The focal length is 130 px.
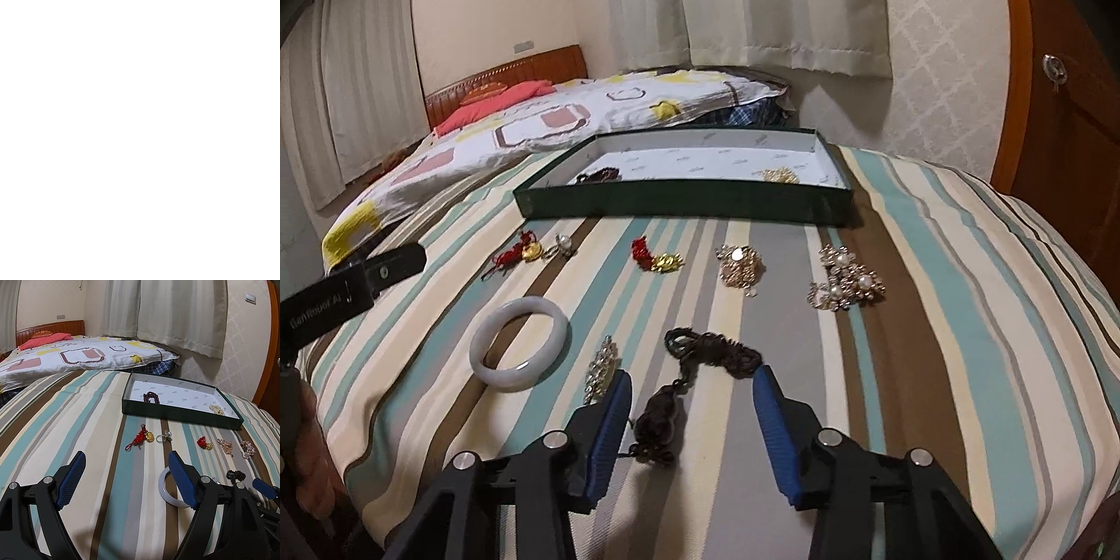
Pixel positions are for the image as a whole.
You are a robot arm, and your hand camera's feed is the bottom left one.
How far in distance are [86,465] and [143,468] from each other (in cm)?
8.5

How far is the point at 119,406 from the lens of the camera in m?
0.311

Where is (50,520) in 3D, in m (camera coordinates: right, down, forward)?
(-0.038, 0.046, 0.036)

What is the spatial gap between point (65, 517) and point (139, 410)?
23.8 centimetres

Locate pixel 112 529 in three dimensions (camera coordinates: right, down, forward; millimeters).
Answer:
(-27, 125, 111)

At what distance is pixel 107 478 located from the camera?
16.7 cm

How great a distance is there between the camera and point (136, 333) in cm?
122.4

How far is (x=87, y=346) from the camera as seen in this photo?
0.770 m

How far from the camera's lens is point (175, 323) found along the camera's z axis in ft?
2.673

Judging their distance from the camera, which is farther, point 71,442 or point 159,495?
point 71,442

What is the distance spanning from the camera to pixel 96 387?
376mm

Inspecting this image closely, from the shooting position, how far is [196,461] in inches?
8.20

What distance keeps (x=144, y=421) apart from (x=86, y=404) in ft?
0.473

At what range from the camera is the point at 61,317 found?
1614 millimetres

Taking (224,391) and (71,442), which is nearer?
(71,442)

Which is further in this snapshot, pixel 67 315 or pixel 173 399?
pixel 67 315

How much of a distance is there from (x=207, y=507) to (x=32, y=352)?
124.9cm
